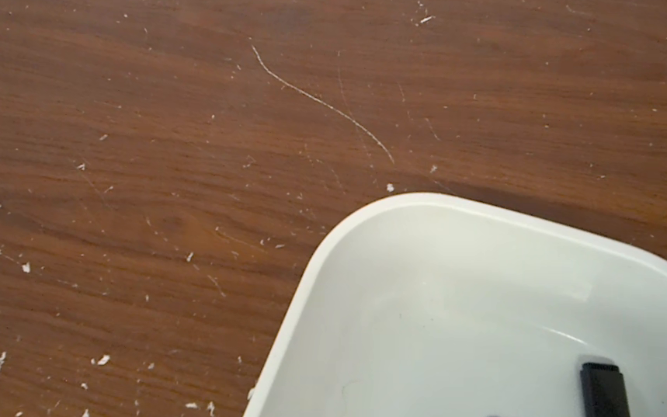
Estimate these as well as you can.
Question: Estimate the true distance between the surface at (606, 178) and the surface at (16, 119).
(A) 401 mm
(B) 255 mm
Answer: (A) 401 mm

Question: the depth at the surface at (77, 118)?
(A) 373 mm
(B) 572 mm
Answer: (A) 373 mm

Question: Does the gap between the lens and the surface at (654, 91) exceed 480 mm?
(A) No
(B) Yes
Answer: (A) No

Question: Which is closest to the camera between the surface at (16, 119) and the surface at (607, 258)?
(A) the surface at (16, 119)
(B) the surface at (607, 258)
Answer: (B) the surface at (607, 258)

